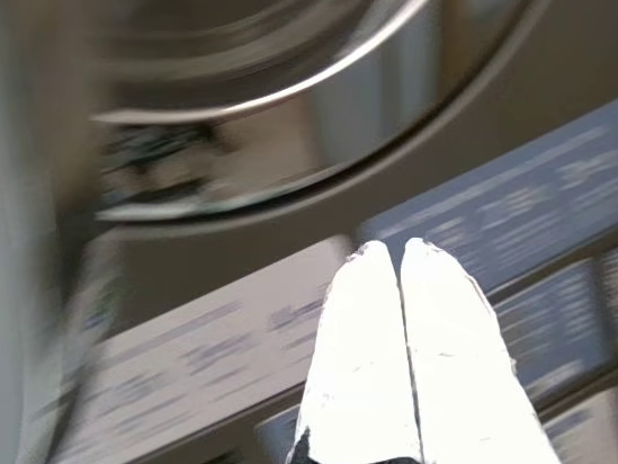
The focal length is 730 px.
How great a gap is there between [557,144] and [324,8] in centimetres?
20.3

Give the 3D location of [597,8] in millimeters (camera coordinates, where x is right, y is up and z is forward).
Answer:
(202, 156, 523)

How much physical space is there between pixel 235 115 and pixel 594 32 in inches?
10.37

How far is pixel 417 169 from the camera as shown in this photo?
0.518 m

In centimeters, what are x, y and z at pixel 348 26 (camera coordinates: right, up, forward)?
(2.5, 12.9, 47.8)

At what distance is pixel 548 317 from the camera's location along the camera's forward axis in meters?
0.591

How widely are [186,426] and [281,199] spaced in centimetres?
17.9

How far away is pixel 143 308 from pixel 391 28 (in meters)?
0.243

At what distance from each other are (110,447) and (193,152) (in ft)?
0.719

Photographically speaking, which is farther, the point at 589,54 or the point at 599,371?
the point at 599,371

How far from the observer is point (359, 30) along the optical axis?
18.90 inches

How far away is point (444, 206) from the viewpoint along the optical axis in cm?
53.1

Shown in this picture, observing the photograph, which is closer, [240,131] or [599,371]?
[240,131]

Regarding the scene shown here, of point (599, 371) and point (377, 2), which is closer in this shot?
point (377, 2)

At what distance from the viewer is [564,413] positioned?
63.1 centimetres

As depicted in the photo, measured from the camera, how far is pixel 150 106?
1.502 feet

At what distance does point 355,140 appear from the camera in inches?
19.64

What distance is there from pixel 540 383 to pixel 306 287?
23.4 cm

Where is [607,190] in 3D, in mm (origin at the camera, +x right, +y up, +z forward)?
(233, 32, 574)

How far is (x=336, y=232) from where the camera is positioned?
51.2 cm

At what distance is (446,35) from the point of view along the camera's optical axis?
496 mm
